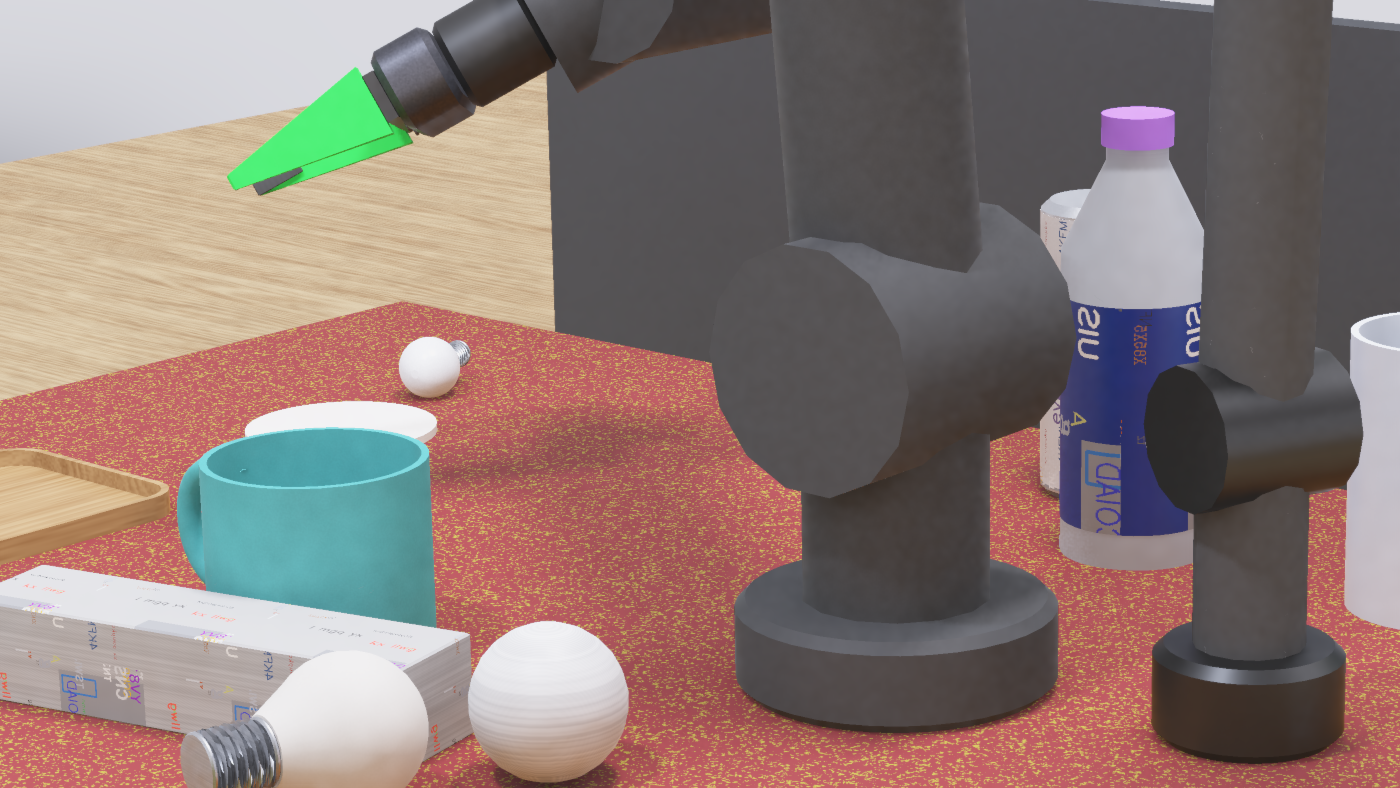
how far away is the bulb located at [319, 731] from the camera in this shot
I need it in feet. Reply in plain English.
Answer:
Approximately 3.9 feet.
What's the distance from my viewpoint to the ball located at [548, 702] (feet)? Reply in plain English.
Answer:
It's about 4.0 feet away.
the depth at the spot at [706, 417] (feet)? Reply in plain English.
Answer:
About 5.7 feet from the camera.
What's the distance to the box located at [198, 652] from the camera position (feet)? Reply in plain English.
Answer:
4.2 feet from the camera.
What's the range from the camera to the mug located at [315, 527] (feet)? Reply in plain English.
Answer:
Depth: 4.4 feet.
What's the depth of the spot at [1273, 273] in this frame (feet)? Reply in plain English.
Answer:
4.0 feet or so.
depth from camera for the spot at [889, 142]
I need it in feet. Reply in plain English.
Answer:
I'd say 4.1 feet.
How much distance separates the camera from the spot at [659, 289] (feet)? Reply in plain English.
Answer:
It's 6.7 feet away.
